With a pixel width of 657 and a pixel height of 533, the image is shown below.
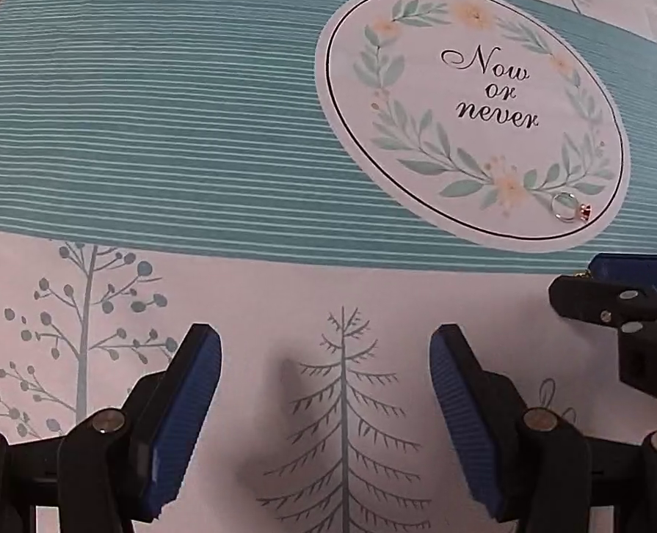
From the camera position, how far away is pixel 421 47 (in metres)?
0.240

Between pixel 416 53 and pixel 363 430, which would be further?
pixel 416 53

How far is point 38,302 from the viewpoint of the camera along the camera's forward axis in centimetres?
16.1

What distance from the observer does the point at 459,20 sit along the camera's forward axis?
257mm

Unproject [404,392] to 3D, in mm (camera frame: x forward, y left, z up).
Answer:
(171, -29, -50)

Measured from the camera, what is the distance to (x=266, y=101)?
0.692 feet

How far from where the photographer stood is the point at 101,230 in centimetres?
17.6

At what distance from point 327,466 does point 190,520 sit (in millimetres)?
56

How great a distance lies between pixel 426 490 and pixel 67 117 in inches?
9.32

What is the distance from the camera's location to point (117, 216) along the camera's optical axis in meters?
0.180

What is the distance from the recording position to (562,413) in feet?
0.571

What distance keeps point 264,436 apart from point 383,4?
256 mm

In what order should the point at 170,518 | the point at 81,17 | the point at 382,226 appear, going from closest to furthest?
the point at 170,518
the point at 382,226
the point at 81,17

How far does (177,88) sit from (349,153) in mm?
94

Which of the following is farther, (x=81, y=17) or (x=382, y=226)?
(x=81, y=17)

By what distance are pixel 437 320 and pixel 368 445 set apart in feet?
0.192

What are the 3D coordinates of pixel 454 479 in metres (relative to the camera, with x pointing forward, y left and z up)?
(0.160, -0.049, -0.086)

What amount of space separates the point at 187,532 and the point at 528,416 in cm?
12.9

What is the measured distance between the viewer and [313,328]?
0.175 m

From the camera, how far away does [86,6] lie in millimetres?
222

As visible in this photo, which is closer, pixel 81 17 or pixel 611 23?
pixel 81 17

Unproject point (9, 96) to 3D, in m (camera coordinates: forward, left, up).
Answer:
(0.193, 0.179, 0.089)

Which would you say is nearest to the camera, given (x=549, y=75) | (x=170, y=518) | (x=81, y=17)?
(x=170, y=518)
